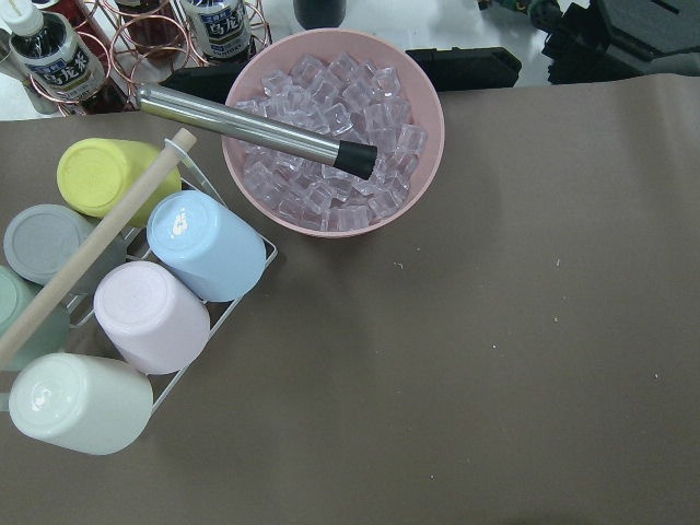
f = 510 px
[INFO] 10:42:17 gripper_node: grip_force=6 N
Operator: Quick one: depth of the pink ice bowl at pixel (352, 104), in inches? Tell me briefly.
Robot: That's 19.4 inches.
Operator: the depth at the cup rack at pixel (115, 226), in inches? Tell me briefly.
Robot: The cup rack at pixel (115, 226) sits about 13.9 inches away.
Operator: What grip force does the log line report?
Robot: 6 N
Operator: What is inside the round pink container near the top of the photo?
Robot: Clear, ice-like cubes are inside the pink container.
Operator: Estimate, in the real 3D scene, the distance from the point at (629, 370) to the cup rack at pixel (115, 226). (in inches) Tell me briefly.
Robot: Just about 19.2 inches.
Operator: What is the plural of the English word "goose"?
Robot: The plural of "goose" is "geese".
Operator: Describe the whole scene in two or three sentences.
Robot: A brown surface holds a pink bowl of clear cubes with a metal rod with a black end resting across it. On the left, pastel cups sit in a wire rack with a wooden handle. Dark bottles stand in a copper-coloured wire holder at the top left, and the right side of the surface is mostly empty.
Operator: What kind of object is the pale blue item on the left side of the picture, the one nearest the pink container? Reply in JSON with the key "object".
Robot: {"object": "cup"}
